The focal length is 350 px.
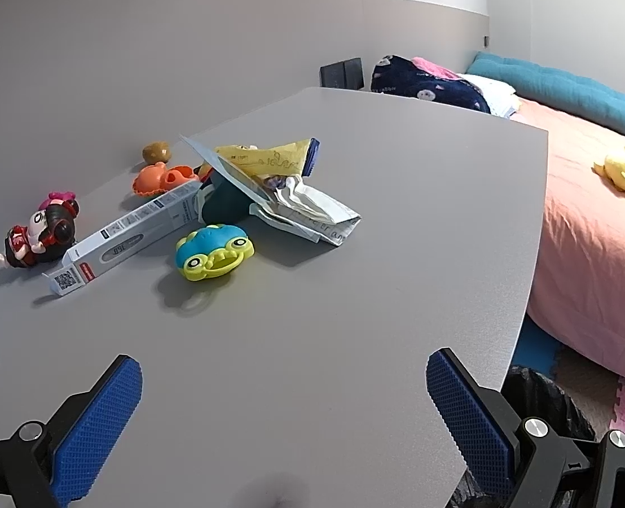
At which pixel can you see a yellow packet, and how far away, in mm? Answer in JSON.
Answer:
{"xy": [266, 158], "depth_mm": 330}

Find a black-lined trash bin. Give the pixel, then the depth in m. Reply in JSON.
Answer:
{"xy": [542, 403], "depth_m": 0.623}

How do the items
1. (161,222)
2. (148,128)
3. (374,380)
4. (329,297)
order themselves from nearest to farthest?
(374,380)
(329,297)
(161,222)
(148,128)

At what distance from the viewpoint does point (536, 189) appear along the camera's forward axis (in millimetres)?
322

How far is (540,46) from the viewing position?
6.475 ft

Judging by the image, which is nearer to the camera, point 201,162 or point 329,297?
point 329,297

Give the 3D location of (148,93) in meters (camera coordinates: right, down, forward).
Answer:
(-0.233, -0.236, 0.424)

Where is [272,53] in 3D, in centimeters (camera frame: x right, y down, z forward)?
(-6.9, -38.2, 58.1)

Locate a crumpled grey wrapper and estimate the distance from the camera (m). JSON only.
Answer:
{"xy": [311, 214], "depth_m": 0.270}

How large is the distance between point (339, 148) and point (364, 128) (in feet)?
0.26

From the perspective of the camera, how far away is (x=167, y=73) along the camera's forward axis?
43.4cm

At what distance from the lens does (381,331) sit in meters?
0.21

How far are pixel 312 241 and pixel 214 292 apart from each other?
88 millimetres

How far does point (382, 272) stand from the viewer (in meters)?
0.25

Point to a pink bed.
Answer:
(622, 228)

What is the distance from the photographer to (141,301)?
0.24m

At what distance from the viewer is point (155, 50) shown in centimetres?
40.2

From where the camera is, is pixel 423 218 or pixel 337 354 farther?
pixel 423 218

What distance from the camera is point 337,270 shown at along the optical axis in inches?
9.92

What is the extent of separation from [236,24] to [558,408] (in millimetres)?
1026

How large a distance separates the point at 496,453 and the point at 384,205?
26.7 centimetres
